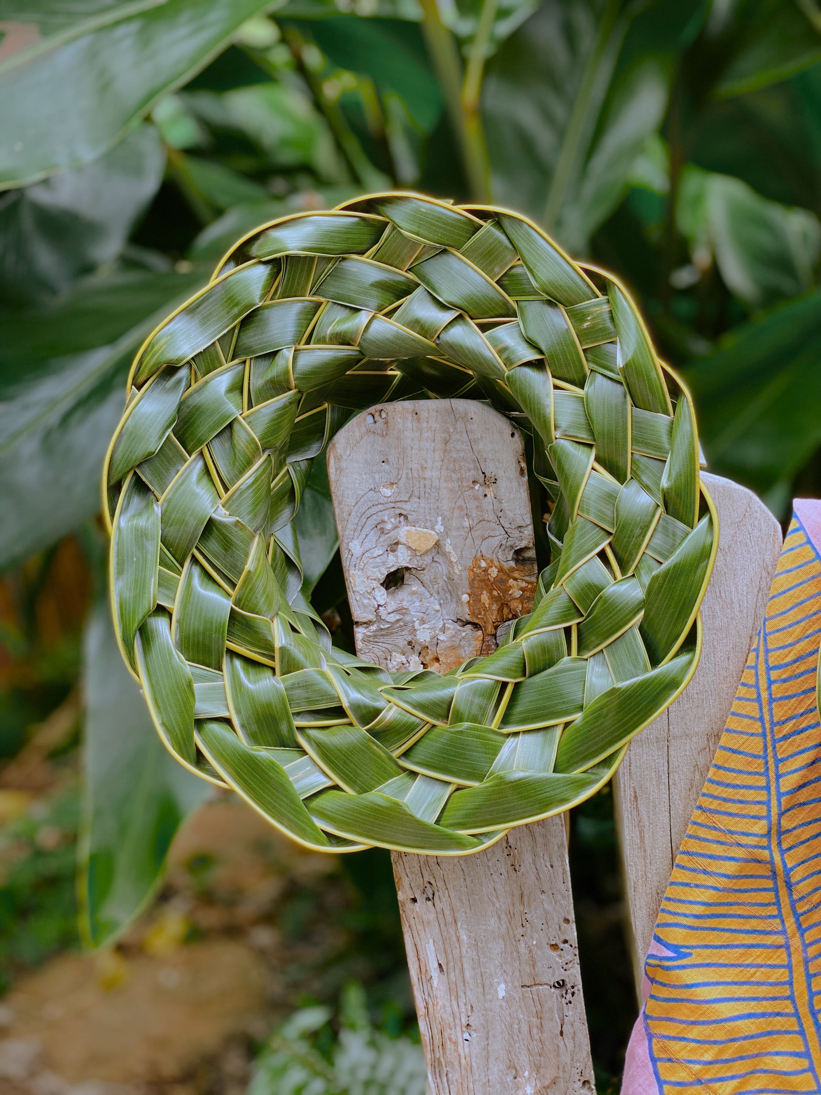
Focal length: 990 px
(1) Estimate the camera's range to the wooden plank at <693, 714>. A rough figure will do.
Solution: It's about 22in away.
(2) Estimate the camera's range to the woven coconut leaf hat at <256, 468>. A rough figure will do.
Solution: It's about 20in away.
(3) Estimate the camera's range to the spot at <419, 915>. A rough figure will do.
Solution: It's about 22in away.
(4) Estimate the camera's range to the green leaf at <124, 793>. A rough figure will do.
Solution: It's about 35in away.
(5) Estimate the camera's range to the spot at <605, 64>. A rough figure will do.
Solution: It's about 39in away.
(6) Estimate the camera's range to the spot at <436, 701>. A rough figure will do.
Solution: It's about 19in away.
